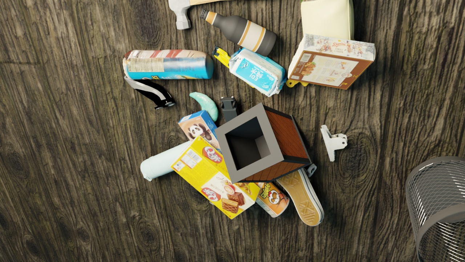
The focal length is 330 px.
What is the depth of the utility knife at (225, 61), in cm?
86.2
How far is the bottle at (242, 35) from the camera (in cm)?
77.4
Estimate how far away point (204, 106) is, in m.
0.91
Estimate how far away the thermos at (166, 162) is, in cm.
101.3
